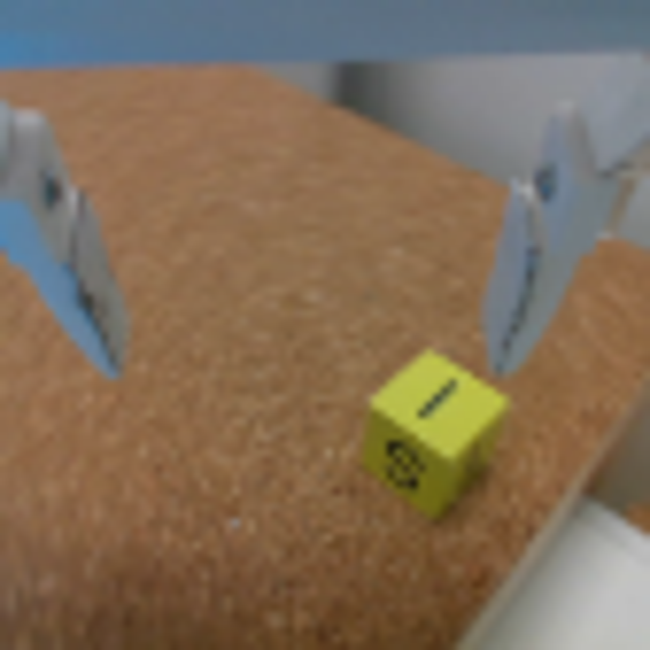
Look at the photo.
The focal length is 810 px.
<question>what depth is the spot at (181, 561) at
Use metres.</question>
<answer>It's roughly 0.262 metres from the lens.</answer>
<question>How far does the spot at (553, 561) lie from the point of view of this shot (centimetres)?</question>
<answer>Estimated at 38.3 centimetres.</answer>
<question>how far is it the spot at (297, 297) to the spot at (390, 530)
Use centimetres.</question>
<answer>Roughly 11.5 centimetres in a straight line.</answer>
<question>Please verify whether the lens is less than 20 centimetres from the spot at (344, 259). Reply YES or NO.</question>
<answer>NO</answer>
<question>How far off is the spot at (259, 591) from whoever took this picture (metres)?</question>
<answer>Roughly 0.257 metres.</answer>
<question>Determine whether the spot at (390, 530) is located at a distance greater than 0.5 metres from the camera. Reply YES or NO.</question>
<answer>NO</answer>
